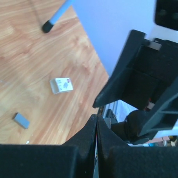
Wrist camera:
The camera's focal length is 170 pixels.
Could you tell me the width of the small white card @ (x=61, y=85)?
around 3.3 centimeters
